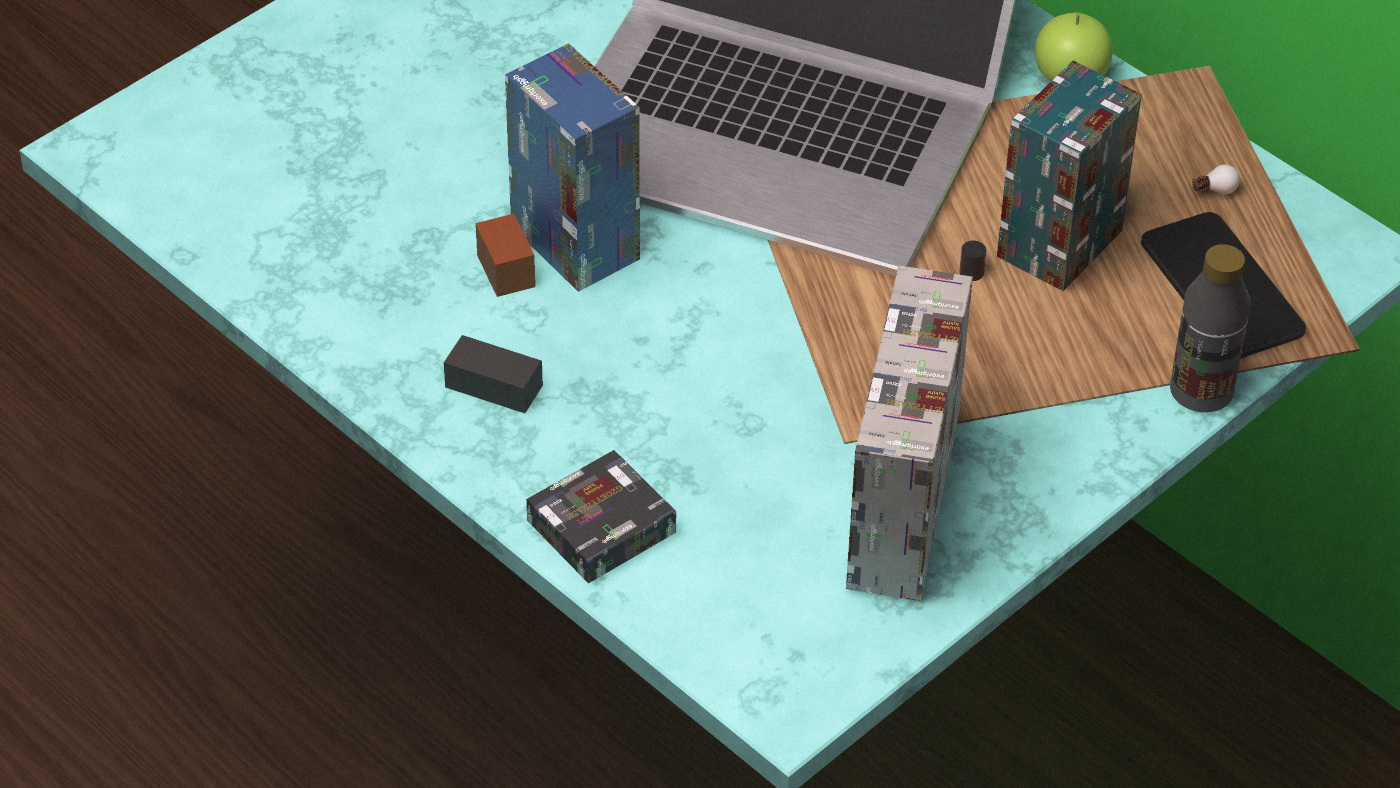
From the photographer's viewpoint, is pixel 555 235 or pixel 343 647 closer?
pixel 555 235

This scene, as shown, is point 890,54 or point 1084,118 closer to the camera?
point 1084,118

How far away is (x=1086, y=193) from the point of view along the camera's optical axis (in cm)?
269.6

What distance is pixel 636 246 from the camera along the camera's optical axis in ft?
9.076

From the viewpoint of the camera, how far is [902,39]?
2905 millimetres

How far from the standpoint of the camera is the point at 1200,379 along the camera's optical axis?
2643 millimetres

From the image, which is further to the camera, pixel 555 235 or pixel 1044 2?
pixel 1044 2

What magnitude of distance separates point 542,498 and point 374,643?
108.6cm

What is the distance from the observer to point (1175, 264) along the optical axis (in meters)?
2.769

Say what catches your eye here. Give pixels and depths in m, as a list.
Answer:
- box (574,166): 2.653 m

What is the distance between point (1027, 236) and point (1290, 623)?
102.8 centimetres

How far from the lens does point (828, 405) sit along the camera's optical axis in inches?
105.23

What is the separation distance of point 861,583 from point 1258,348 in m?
0.411

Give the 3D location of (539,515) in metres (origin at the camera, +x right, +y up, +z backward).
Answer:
(-0.122, -0.092, -2.562)

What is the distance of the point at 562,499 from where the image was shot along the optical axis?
2567 millimetres

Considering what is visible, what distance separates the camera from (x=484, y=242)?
2.741 meters

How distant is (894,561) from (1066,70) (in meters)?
0.460

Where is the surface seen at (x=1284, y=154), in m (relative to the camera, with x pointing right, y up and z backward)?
(0.560, 0.229, -3.236)
